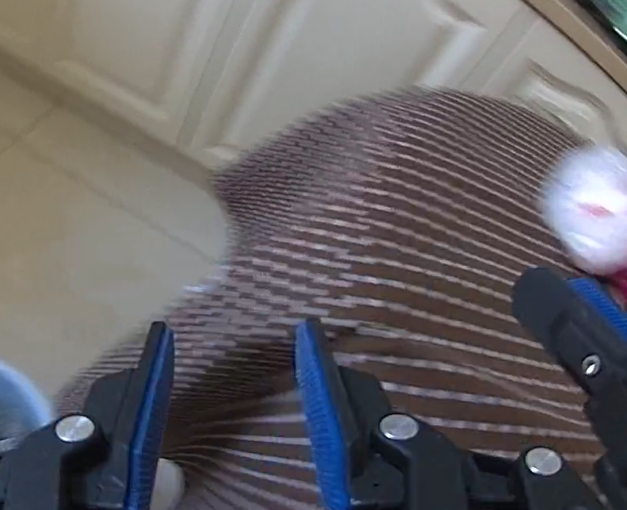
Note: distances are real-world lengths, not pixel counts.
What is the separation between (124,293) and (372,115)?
72.0 centimetres

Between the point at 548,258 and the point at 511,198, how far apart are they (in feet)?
0.164

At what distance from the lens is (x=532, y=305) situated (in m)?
0.144

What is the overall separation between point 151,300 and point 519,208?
76.5 cm

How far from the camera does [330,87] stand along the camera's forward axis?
83.9cm

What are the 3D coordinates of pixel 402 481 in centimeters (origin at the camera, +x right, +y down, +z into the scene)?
(1.5, 3.7, 7.3)

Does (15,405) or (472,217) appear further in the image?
(15,405)

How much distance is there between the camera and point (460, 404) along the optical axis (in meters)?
0.199

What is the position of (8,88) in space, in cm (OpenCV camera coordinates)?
(-75.0, -41.0, 98.7)

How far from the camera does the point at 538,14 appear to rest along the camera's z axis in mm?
639

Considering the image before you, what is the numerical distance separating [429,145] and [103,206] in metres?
0.841

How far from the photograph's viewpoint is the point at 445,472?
72 mm

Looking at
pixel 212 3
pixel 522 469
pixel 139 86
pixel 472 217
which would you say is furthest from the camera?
pixel 139 86

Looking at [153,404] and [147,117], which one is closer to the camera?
[153,404]

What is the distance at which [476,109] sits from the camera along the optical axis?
376mm

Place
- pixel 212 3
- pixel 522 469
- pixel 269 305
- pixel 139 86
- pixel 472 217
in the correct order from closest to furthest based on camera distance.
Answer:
pixel 522 469 → pixel 269 305 → pixel 472 217 → pixel 212 3 → pixel 139 86

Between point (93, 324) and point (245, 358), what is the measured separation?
699 mm

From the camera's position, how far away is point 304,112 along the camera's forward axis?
2.917 feet

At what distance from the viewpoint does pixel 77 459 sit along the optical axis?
67mm

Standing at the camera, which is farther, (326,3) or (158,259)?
(158,259)

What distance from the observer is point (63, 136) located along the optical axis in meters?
0.999

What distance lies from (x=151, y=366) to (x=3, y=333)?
2.682ft

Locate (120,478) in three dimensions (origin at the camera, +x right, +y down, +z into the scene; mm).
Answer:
(-29, 37, 68)
